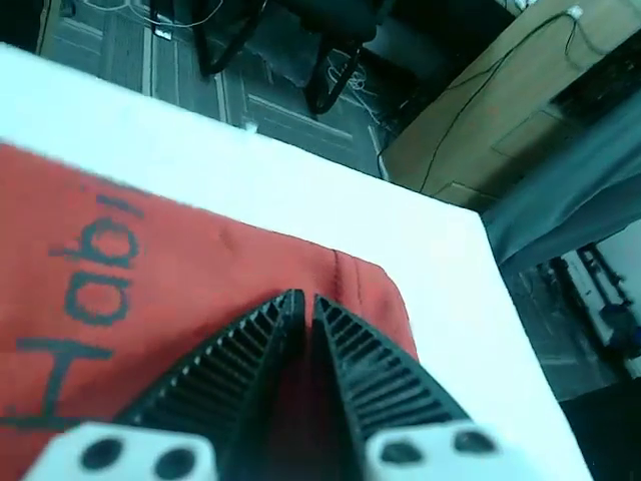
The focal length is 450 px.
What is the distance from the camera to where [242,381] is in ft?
0.307

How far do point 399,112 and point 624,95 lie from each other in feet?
2.753

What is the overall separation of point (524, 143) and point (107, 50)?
1.226 metres

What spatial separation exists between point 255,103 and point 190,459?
144.9 cm

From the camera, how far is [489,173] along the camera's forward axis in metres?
1.514

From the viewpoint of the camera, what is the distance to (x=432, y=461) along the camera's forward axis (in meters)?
0.071

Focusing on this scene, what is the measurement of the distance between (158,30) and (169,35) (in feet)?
0.108

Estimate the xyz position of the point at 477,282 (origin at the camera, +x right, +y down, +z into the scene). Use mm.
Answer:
(118, 35, 331)

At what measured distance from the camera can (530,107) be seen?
1295 millimetres

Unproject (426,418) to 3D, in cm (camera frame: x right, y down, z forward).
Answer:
(2.0, 3.4, 8.4)

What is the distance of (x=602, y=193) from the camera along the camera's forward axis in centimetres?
147.5

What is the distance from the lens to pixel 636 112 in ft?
3.964

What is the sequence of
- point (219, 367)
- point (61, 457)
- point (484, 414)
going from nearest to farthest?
point (61, 457) → point (219, 367) → point (484, 414)

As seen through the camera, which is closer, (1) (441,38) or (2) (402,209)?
(2) (402,209)

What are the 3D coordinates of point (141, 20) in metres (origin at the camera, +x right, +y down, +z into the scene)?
(-0.507, -0.624, 1.338)

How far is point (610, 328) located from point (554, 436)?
2.043 meters

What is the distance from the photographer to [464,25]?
163.1 cm

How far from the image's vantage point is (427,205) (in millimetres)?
341

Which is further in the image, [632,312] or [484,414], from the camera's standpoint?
[632,312]

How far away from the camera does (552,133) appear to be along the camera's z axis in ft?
4.597

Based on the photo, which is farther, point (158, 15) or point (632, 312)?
point (632, 312)

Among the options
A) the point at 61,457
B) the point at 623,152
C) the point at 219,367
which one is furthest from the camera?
the point at 623,152

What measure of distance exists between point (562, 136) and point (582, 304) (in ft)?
3.149
